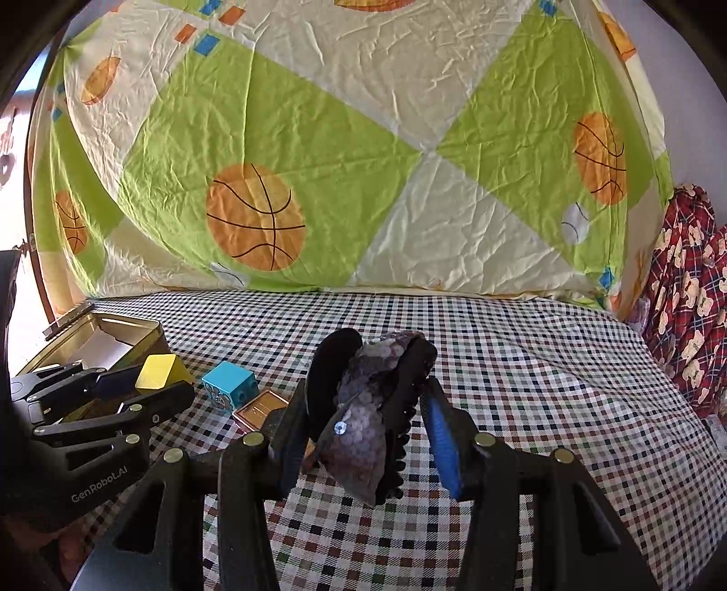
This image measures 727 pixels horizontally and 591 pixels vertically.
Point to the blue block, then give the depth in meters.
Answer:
(230, 387), 0.195 meters

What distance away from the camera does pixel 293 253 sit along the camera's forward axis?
369 mm

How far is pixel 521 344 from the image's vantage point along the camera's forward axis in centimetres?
28.9

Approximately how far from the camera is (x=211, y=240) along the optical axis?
36.2cm

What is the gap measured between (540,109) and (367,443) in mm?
449

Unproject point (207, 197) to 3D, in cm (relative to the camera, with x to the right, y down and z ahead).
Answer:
(-23.0, -16.7, 33.1)

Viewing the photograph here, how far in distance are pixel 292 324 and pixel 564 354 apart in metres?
0.339

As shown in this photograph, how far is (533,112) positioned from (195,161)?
0.487m

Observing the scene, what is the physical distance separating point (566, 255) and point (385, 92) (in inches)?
13.86

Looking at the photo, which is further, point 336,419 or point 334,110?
point 334,110

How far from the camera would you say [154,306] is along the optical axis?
39.4 centimetres

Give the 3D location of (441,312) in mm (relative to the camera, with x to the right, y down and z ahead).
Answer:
(100, -1, 361)

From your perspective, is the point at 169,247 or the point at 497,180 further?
the point at 169,247

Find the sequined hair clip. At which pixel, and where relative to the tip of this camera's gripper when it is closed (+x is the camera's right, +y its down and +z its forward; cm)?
(364, 409), offset (-0.2, -0.3, -3.7)

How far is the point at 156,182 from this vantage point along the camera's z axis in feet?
1.029

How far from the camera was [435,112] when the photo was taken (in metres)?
0.280

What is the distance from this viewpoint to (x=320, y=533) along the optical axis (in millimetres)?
123

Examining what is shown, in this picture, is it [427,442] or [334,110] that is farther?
[334,110]

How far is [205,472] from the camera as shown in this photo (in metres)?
0.063
